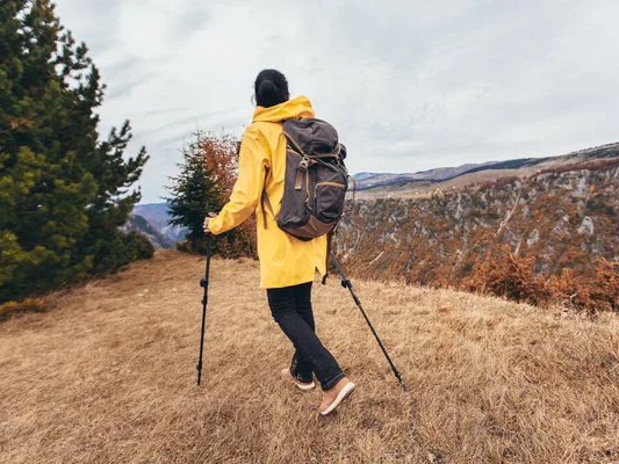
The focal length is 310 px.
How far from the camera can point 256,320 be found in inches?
208

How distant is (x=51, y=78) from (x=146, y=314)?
6.39 metres

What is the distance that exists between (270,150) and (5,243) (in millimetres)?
6136

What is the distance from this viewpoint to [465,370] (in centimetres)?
288

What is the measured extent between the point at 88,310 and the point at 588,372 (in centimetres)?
872

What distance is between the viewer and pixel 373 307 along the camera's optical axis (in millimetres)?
5348

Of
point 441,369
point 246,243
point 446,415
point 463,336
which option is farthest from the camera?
point 246,243

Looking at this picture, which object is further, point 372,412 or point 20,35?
point 20,35

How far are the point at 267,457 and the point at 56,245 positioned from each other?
6760 millimetres

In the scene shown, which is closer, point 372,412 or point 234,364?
point 372,412

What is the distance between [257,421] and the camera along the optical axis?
2543 mm

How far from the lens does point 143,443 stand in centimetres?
242

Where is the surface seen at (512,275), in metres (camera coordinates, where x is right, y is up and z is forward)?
(4.93, -1.05, 7.37)

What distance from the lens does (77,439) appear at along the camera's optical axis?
8.51 ft

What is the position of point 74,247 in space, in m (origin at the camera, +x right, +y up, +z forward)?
(-5.69, -0.38, 7.86)

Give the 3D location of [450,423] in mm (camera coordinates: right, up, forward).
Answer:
(1009, -1376, 2199)

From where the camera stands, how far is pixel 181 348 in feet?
14.7

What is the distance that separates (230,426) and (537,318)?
3.93 meters

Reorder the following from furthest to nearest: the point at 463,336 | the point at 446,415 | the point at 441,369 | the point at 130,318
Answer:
the point at 130,318 > the point at 463,336 > the point at 441,369 > the point at 446,415

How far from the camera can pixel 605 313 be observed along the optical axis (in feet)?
12.8

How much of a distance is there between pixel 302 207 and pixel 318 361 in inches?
46.2

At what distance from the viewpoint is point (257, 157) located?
2.38m

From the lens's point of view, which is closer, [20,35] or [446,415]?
[446,415]
